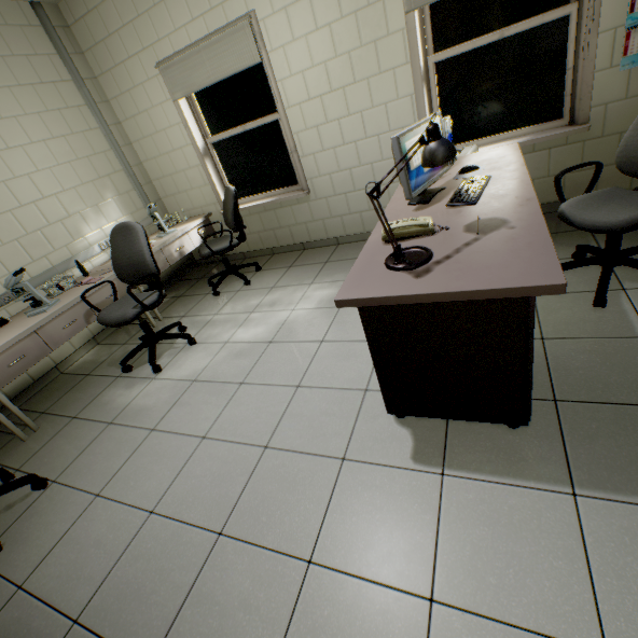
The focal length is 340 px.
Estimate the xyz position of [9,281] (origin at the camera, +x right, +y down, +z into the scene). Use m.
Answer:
(-2.71, -0.32, 3.00)

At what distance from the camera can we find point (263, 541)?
62.6 inches

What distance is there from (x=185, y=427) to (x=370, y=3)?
379cm

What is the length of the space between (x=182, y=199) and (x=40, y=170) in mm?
1617

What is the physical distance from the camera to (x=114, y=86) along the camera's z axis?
4269mm

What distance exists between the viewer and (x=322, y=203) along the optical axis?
167 inches

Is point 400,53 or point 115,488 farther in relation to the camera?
point 400,53

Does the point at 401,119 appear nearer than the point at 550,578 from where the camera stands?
No

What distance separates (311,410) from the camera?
2.19 meters

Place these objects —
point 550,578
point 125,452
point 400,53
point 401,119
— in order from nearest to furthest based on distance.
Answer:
point 550,578 → point 125,452 → point 400,53 → point 401,119

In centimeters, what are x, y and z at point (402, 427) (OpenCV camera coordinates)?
(46, 60, 189)

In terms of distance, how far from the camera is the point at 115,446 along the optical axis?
2464mm

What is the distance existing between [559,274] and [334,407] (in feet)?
4.63

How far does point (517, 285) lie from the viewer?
117cm

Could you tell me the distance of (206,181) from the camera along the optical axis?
4.61m

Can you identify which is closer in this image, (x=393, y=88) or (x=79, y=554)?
(x=79, y=554)

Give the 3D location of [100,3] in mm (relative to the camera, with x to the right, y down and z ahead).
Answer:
(-2359, -3401, 3765)

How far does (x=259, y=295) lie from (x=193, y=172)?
6.81 ft

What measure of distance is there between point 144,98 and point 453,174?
3.91 metres

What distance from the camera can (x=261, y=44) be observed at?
11.3 ft

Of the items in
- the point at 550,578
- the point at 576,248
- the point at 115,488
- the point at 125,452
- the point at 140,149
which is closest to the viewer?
the point at 550,578

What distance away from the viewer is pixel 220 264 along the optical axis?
5.28 meters

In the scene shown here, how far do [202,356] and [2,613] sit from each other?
1.92 metres
